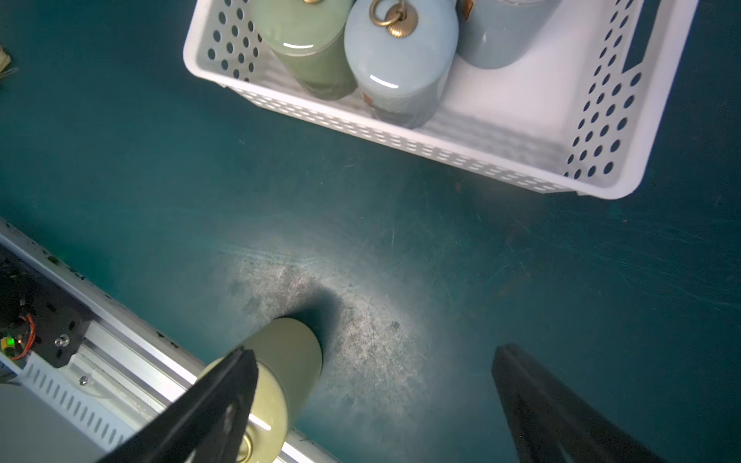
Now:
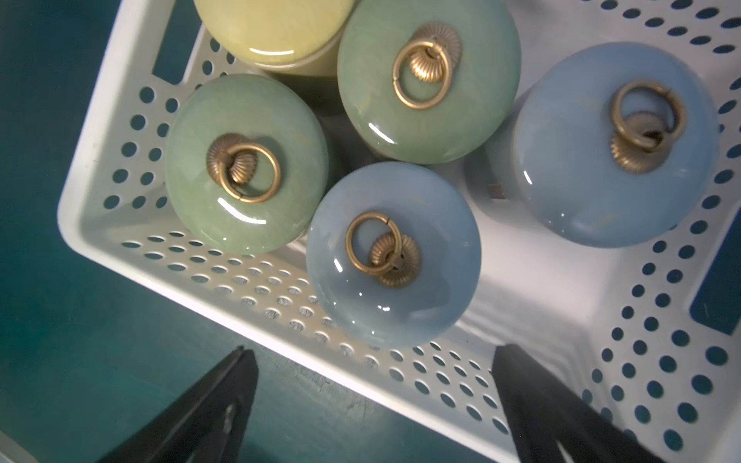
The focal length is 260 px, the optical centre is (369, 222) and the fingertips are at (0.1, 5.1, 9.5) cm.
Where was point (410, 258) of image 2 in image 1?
[410, 13]
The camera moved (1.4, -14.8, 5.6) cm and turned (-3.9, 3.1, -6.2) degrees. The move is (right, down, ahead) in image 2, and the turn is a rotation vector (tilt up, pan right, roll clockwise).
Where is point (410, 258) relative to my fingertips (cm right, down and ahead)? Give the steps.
Match in image 1: (410, 13)
Lens distortion: small, but non-square pixels can throw off triangulation
Depth ≈ 10.7 cm
Right of the camera = (x - centre x) × depth / focal length = (410 - 369) × 10.7 / 260 = 1.7 cm
Down from the camera = (y - centre y) × depth / focal length = (258 - 222) × 10.7 / 260 = 1.5 cm
From the fingertips = (right, down, depth) - fingertips = (1.7, 1.5, 10.7) - (0.1, 5.1, 9.5) = (1.6, -3.6, 1.2) cm
Between the fingers? no
